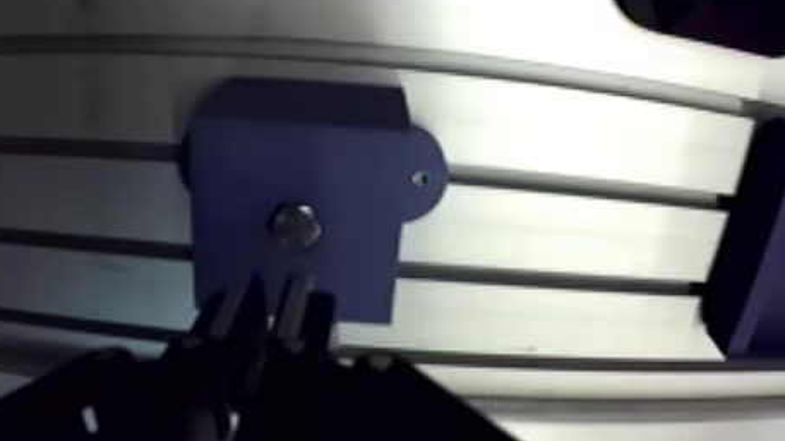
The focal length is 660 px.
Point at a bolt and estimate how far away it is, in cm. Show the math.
Position in the image: (295, 225)
Edge pixels: (268, 228), (321, 228)
Span in pixels = 321 − 268 = 53 px
Actual span ≈ 1.8 cm
Depth = focal length × actual span / span in pixels = 660 × 1.8 / 53 = 22.4 cm
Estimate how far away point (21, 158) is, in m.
0.285
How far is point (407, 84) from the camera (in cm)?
27.7
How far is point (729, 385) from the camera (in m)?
0.354
